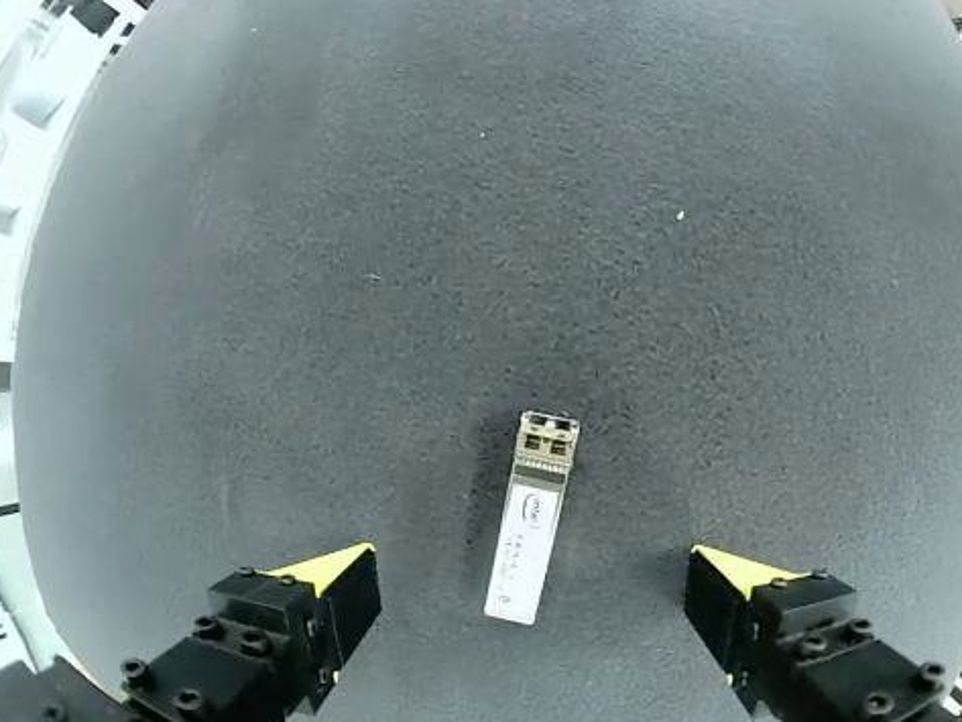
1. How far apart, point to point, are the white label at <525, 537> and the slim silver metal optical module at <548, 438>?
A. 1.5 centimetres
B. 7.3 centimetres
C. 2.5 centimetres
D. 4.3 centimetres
C.
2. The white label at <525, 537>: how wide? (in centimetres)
1.3 centimetres
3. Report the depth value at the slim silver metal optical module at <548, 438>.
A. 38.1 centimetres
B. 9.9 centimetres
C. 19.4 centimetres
B.
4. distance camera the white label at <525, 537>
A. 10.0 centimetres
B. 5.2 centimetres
A.
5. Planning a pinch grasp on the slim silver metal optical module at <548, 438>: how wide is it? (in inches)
0.5 inches
